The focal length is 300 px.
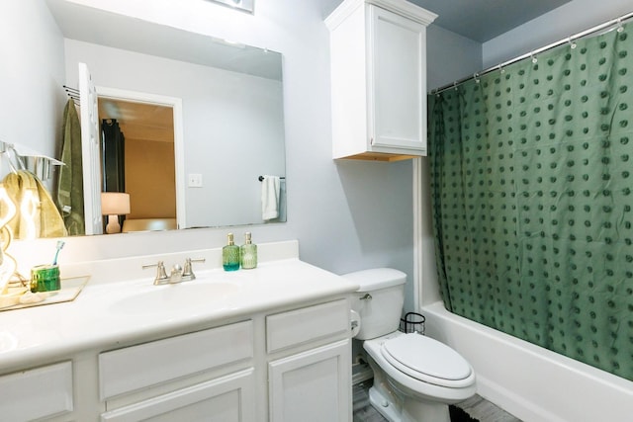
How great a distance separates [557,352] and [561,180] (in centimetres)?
86

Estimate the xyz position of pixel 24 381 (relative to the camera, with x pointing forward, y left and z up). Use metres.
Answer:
(0.66, 0.65, -0.38)

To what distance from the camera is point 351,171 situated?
1767mm

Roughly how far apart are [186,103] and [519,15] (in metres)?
2.27

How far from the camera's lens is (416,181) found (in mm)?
2062

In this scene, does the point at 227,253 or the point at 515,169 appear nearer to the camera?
the point at 227,253

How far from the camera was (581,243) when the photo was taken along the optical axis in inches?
54.1

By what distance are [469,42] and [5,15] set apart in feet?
8.86

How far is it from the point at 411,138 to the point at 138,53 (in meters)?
1.33

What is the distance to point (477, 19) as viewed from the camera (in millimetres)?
2064

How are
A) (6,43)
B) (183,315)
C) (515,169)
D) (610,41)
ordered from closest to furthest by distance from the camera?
1. (183,315)
2. (6,43)
3. (610,41)
4. (515,169)

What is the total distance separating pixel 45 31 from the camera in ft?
3.61

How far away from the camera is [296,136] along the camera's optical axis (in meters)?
1.58

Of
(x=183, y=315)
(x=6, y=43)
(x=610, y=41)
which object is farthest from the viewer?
(x=610, y=41)

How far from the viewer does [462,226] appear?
6.21 ft

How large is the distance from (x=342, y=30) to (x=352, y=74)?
0.86 ft

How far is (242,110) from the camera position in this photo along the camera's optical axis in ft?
4.82

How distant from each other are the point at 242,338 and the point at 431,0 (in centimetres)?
218

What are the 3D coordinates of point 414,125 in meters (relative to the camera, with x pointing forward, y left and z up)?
(1.60, -0.53, 0.47)

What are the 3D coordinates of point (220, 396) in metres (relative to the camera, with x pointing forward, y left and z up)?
(0.88, 0.29, -0.55)

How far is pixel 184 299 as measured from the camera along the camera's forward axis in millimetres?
1165

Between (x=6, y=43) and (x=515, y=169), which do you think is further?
(x=515, y=169)

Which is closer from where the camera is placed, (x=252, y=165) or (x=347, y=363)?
(x=347, y=363)
